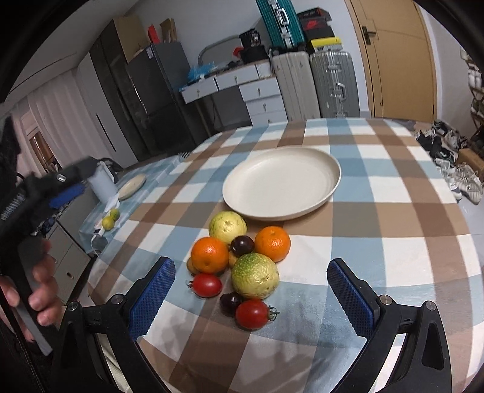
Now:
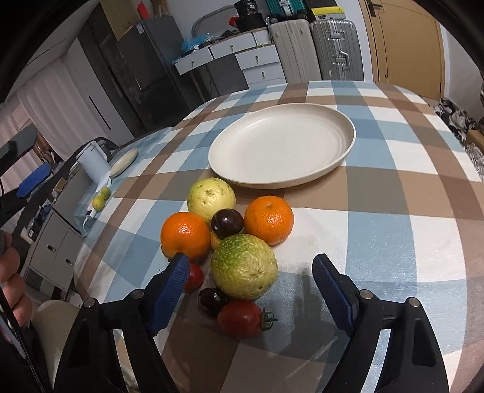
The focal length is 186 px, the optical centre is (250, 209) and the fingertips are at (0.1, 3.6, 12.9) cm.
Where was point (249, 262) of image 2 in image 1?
[260, 270]
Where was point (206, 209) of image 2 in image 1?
[225, 235]
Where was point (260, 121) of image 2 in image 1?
[264, 162]
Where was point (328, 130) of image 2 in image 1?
[320, 172]
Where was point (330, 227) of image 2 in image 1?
[318, 249]
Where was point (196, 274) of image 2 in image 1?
[216, 283]
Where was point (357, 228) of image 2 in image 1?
[338, 249]
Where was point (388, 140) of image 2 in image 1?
[370, 176]
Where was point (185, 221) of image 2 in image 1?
[212, 243]
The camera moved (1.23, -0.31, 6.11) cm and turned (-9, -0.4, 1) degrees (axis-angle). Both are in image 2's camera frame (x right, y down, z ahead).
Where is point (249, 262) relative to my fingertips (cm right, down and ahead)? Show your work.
Same point in image 1: (260, 270)
Lens distortion: too large to triangulate
Depth by eye ≈ 11.6 cm
Right of the camera = (x − centre x) × depth / focal length = (249 − 250) × 11.6 / 186 = -0.1 cm
Down from the camera = (y − centre y) × depth / focal length = (262 − 209) × 11.6 / 186 = 3.3 cm
Offset = (right, down, depth) − fingertips = (-0.1, 3.3, 11.6) − (0.1, 3.6, 12.9) = (-0.2, -0.3, -1.3) cm
Between the fingers? yes
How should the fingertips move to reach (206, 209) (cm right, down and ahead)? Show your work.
Same point in image 1: (225, 235)
Lens distortion: small
Without the rotation = (225, 235) rotated by (9, 0.4, -1) degrees = (227, 206)
Shift in x = 227 − 206 = 21 px
Pixels from centre = 227 − 250 = -23 px
Depth = (focal length × move right − pixels from centre × move ahead) / shift = (186 × 1.23 − (-23) × 6.11) / 21 = (228.78 − (-140.53)) / 21 = 369.31 / 21 = 17.6 cm
Right of the camera = (x − centre x) × depth / focal length = (206 − 250) × 17.6 / 186 = -4.2 cm
Down from the camera = (y − centre y) × depth / focal length = (209 − 209) × 17.6 / 186 = 0.0 cm
Offset = (right, down, depth) − fingertips = (-4.2, 0.0, 17.6) − (0.1, 3.6, 12.9) = (-4.3, -3.6, 4.7) cm
Between the fingers? no
